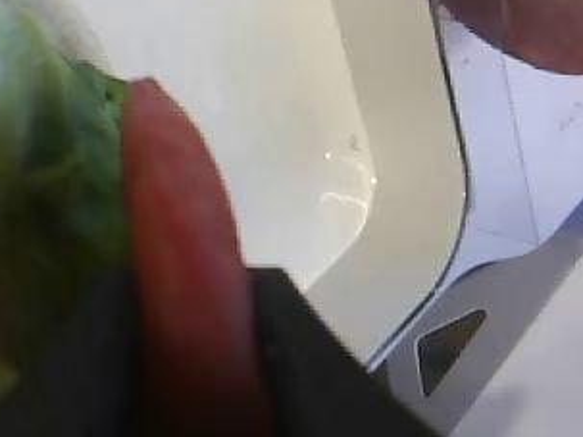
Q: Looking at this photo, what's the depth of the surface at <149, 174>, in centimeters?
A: roughly 11 centimeters
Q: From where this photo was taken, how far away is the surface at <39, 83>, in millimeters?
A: roughly 149 millimeters
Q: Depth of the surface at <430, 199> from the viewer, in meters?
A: roughly 0.26 meters
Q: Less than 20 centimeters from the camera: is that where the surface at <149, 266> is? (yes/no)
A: yes
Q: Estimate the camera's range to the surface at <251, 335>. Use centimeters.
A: roughly 10 centimeters
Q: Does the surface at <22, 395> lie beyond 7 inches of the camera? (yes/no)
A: no
